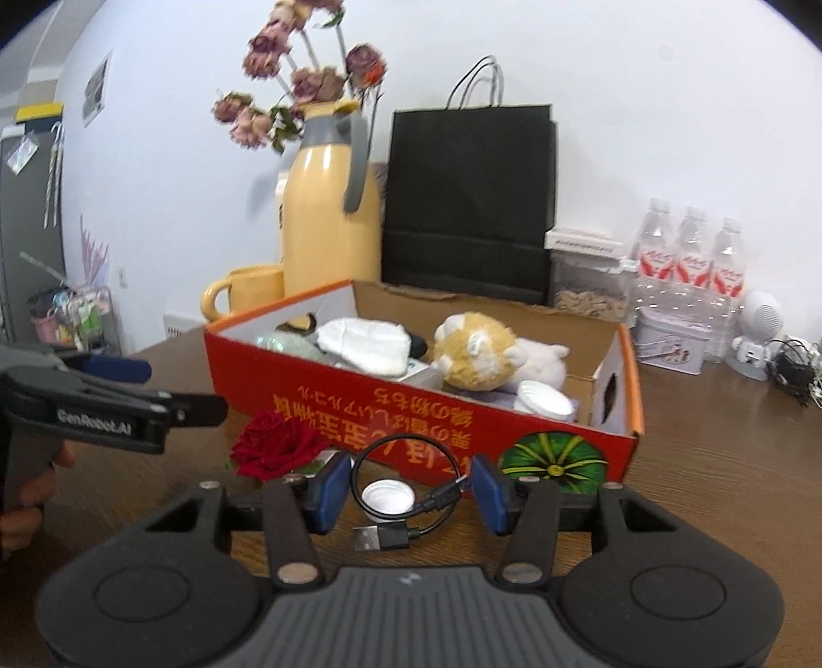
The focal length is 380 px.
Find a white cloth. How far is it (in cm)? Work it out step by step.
Position in the image: (375, 346)
Opposite edges: (317, 339), (409, 353)
Span in the image = sqrt((409 - 317)^2 + (353 - 339)^2) = 93 px
Real span: about 7.4 cm
Distance = focal length * real span / span in the image = 380 * 7.4 / 93 = 30.2 cm
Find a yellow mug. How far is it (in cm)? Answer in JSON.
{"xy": [255, 286], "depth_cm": 50.6}
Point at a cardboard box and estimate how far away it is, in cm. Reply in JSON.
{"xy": [352, 407], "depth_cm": 23.5}
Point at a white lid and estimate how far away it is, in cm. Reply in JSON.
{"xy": [546, 402], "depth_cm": 24.2}
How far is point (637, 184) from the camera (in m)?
0.472
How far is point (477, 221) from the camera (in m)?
0.508
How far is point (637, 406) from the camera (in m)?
0.188
